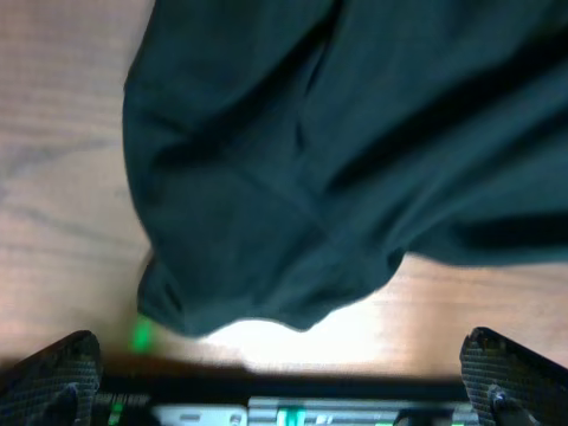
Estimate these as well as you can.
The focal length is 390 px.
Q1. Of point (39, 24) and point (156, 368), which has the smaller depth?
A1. Depth-wise, of point (39, 24) and point (156, 368), the nearer is point (39, 24).

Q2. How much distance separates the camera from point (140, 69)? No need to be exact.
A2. Looking through the camera, point (140, 69) is about 18 centimeters away.

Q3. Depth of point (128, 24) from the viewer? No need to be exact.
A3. As far as I can tell, point (128, 24) is 17 centimeters from the camera.

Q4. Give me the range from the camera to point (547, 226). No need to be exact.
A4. Point (547, 226) appears at a camera distance of 23 centimeters.

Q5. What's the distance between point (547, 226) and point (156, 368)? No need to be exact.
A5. The distance of point (547, 226) from point (156, 368) is about 30 centimeters.

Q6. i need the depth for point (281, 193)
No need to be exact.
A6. The estimated depth of point (281, 193) from the camera is 22 centimeters.

